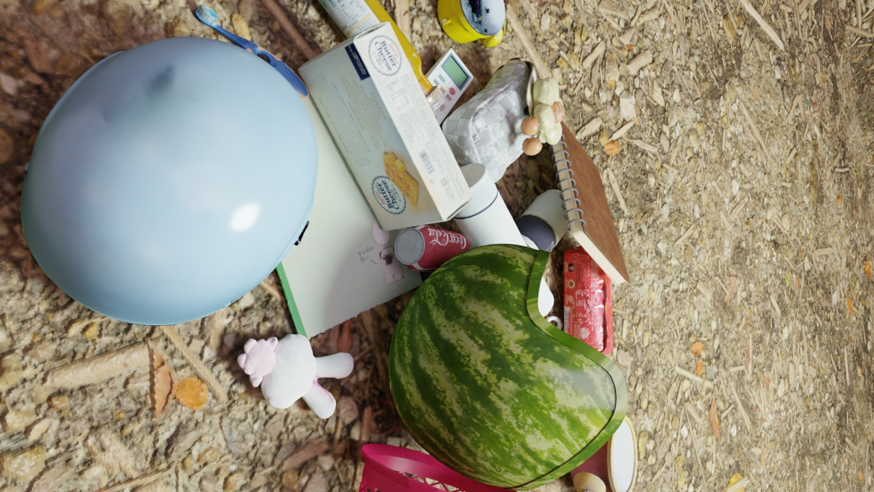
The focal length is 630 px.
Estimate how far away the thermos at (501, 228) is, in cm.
81.1
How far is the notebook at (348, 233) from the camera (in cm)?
69.6
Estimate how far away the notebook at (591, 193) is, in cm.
90.8
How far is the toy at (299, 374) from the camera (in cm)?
63.7
